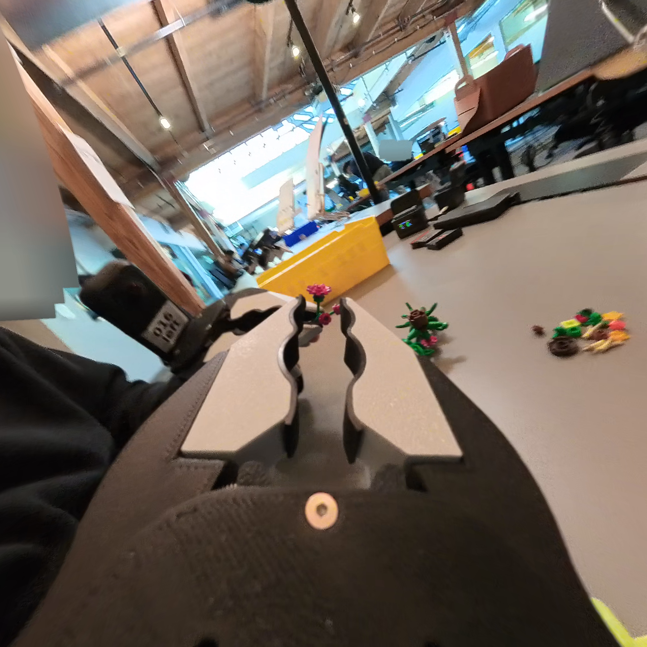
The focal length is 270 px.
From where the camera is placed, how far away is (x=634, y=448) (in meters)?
0.124

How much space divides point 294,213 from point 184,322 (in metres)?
2.259

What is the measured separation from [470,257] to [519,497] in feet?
1.295

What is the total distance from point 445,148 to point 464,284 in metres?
2.274

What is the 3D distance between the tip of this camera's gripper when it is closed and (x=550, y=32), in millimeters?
460

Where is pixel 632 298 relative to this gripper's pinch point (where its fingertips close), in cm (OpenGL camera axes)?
(21.9, 0.3, -4.0)

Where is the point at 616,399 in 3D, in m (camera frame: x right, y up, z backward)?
(0.157, -0.040, -0.145)

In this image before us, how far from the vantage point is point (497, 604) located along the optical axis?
0.131ft

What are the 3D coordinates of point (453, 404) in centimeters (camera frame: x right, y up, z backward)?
(3.6, -2.3, -7.5)

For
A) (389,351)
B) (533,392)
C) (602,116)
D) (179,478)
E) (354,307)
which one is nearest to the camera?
(179,478)

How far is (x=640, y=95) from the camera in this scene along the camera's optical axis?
4.370ft

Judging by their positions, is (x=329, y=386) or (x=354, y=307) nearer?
(x=354, y=307)

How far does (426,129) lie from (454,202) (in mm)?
2595

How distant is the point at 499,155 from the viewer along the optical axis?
6.795 ft

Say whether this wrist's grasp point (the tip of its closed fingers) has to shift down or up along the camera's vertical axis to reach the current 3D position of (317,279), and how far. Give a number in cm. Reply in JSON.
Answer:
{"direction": "up", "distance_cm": 7.2}

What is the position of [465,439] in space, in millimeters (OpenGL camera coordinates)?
(35, -28, -67)

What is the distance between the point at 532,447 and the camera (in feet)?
0.481

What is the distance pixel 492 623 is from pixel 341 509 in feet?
0.082

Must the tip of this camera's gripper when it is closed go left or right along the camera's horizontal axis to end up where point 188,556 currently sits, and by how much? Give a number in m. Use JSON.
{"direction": "left", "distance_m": 0.022}

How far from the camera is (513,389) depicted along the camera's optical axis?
0.180 metres

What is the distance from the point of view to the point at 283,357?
9.5cm

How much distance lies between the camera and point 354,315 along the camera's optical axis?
115 millimetres

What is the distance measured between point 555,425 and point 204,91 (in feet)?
20.688

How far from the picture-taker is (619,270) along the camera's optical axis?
220 mm

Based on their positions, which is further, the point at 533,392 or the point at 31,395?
the point at 31,395

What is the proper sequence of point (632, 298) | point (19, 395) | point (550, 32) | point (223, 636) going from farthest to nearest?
point (550, 32) → point (19, 395) → point (632, 298) → point (223, 636)

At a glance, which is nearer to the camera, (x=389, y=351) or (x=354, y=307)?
(x=389, y=351)
